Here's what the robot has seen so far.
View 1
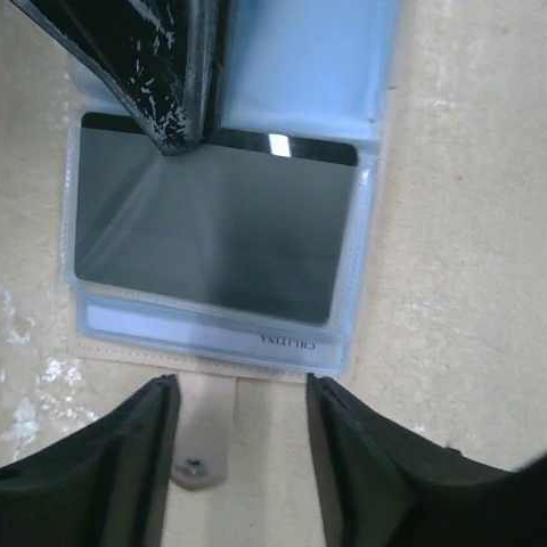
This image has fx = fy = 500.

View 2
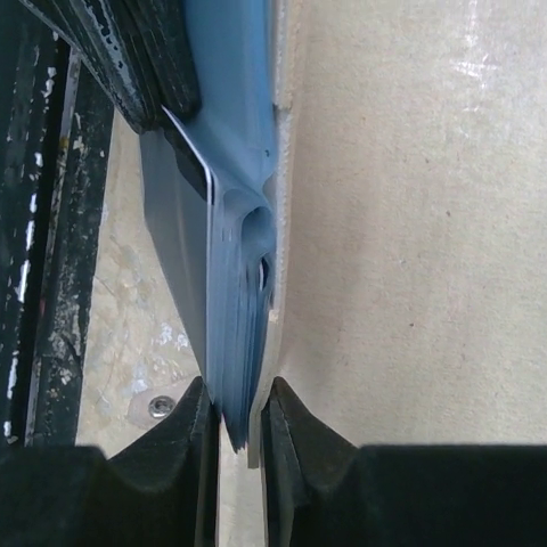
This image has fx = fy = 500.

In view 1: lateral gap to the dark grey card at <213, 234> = Left 1.0 centimeters
